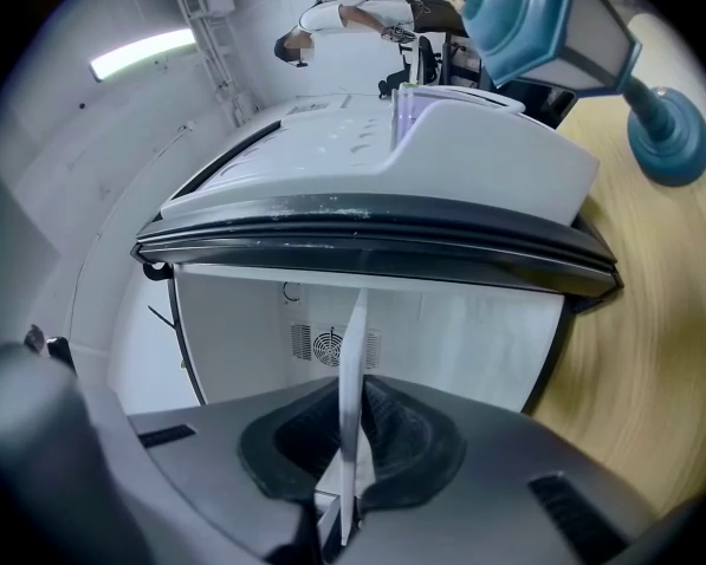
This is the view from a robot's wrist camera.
Question: Which has the lower depth value, point [248, 406] or point [384, 200]?
Answer: Point [248, 406].

Question: distance camera the thin white bar seen at [353, 390]
No need to be exact. Write numbers in words.
Answer: Three inches.

Question: Of point [440, 361] and point [510, 218], which sits deeper in the scene?
Answer: Point [440, 361].

Question: Calculate the distance from point [384, 200] to the thin white bar seen at [353, 390]. No need to be exact. Write numbers in words.
Answer: Four inches.

Question: Nearer to camera: point [339, 220], or point [448, 352]?
Answer: Point [339, 220].

